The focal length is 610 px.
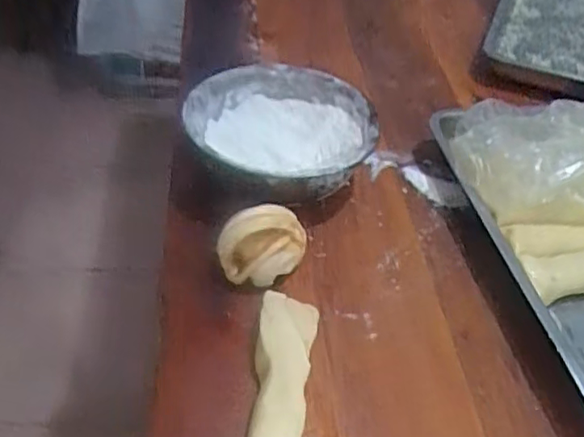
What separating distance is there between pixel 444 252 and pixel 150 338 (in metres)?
0.537

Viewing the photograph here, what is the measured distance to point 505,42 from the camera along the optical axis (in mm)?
1087

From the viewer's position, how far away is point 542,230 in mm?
668

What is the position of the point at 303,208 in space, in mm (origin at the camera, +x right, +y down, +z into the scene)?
(13, -12, 722)

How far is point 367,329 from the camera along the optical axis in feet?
1.983

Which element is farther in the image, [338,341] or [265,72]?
[265,72]

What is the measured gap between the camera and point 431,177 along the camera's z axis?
31.41 inches

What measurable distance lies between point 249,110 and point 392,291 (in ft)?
1.096

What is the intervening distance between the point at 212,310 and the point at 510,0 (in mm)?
910

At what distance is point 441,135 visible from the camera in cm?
81.9

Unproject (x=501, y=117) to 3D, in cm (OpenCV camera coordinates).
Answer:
(24.6, -11.9, 72.1)

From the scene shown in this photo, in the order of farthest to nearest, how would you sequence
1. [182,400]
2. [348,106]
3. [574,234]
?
[348,106]
[574,234]
[182,400]

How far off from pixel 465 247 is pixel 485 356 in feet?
0.475

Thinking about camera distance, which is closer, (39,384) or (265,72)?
(265,72)

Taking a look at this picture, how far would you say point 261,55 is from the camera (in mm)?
1010

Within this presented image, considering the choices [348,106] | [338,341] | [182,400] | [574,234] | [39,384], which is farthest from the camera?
[39,384]

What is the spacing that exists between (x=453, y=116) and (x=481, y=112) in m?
0.047

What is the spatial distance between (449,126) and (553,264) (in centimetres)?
23.7

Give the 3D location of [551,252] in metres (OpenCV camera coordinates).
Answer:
(0.279, 0.037, 0.659)

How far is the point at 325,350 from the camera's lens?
58.2 cm

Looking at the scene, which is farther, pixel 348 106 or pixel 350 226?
pixel 348 106

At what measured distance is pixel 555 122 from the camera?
0.672 meters

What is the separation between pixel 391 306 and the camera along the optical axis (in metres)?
0.630
